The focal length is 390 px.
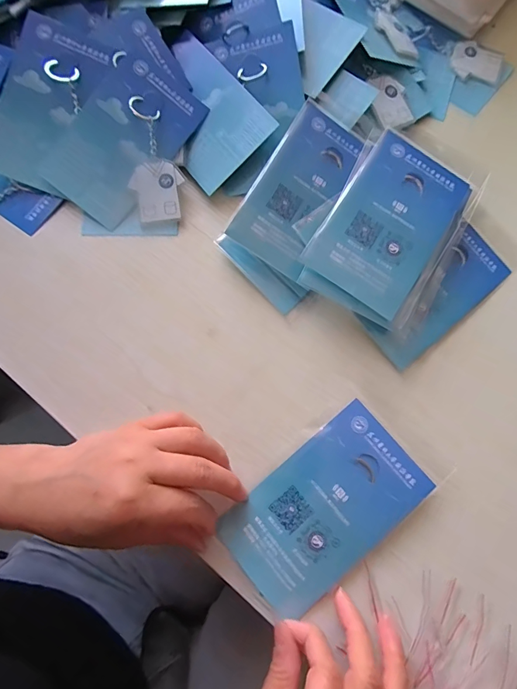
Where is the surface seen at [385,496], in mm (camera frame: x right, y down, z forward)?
(88, 105, 268)

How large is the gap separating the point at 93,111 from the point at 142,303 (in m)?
0.172

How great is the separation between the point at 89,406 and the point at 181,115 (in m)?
0.254

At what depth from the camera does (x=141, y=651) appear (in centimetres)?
34.5

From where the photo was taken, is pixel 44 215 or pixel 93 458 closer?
pixel 93 458

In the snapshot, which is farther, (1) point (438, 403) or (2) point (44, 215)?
(2) point (44, 215)

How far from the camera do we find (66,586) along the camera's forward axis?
1.263ft

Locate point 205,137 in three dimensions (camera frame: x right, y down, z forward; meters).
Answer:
(-0.046, -0.179, 0.336)

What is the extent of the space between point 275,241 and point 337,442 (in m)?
0.161

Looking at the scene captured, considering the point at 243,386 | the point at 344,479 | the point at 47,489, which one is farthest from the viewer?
the point at 243,386

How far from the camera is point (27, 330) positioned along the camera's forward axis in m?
0.304

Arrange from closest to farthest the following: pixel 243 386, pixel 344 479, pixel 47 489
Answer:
pixel 47 489 < pixel 344 479 < pixel 243 386

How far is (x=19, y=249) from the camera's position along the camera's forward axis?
1.050 ft

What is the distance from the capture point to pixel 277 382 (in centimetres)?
30.1

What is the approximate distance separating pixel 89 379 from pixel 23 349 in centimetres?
5.8

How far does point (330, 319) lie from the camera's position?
310 mm

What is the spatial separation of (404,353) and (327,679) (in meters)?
0.211

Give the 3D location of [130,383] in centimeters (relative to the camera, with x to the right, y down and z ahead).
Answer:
(-9.7, 3.0, 29.5)

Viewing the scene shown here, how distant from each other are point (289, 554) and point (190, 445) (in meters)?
0.100

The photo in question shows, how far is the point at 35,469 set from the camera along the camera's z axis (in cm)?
24.7

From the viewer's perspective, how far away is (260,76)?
0.337m

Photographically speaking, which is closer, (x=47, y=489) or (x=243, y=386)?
(x=47, y=489)

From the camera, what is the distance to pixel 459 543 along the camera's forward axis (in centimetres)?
27.0
